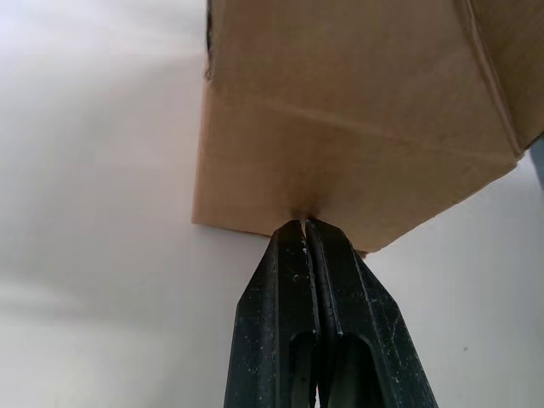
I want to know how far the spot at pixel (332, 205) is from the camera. 90 millimeters.
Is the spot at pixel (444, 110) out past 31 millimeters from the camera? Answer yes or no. Yes.
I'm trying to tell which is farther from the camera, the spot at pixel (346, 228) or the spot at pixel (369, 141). The spot at pixel (346, 228).
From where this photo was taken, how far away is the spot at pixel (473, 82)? 62 millimeters.
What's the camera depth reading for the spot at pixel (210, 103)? 62 millimeters.
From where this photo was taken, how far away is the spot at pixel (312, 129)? 66 millimeters.
